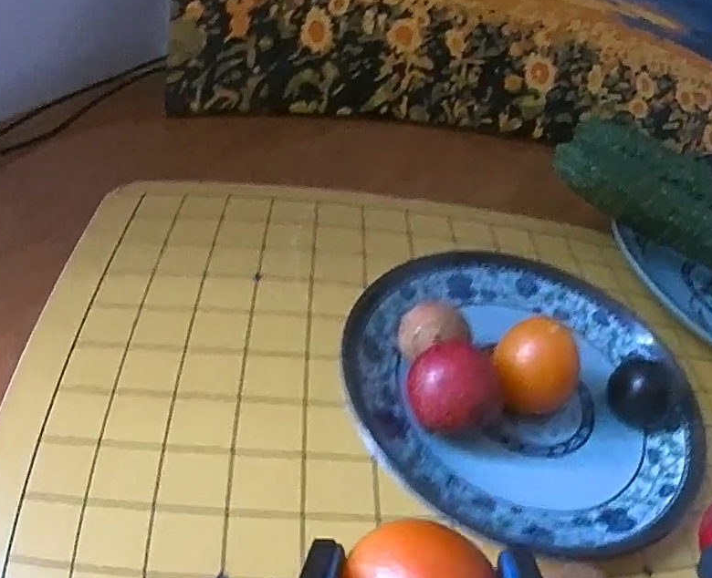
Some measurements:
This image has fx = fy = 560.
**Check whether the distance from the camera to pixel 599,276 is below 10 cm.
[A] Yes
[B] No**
[B]

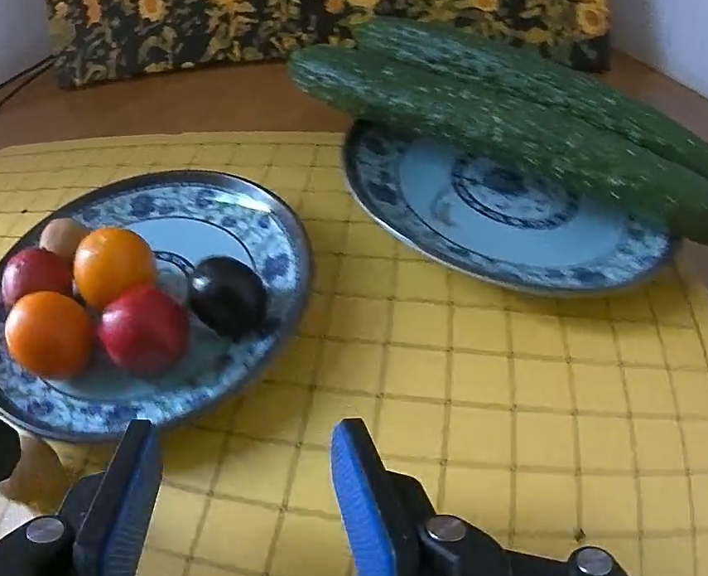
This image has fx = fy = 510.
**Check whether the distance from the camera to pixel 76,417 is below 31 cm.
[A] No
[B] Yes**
[B]

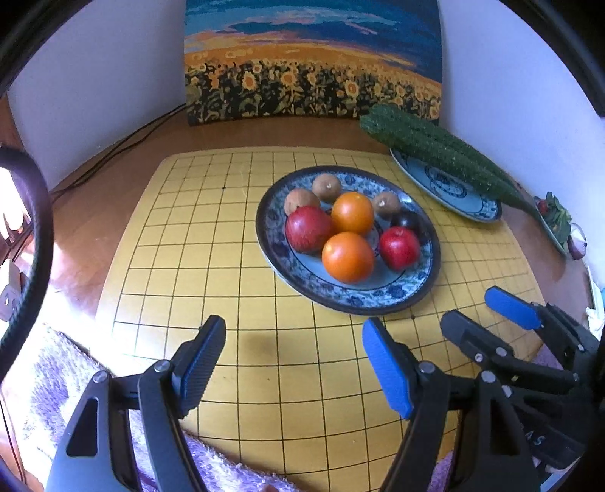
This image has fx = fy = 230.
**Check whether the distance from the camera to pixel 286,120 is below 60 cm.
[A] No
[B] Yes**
[B]

